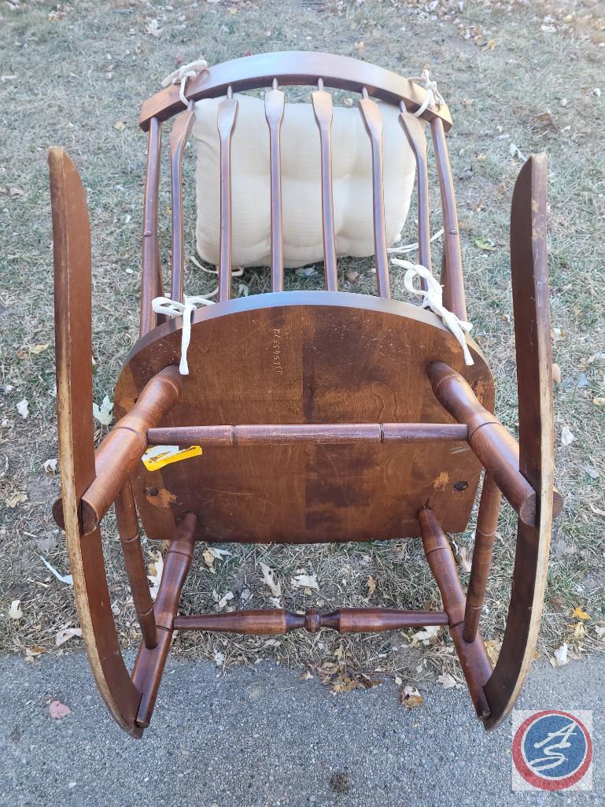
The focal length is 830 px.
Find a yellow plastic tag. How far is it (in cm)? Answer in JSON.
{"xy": [167, 455], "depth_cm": 99.6}
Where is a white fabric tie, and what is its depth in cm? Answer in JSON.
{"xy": [436, 301], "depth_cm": 97.4}
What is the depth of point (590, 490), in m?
1.432
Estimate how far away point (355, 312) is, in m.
0.930
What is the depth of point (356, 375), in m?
0.997
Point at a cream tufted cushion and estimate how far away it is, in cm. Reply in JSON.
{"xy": [299, 183], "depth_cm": 150.4}
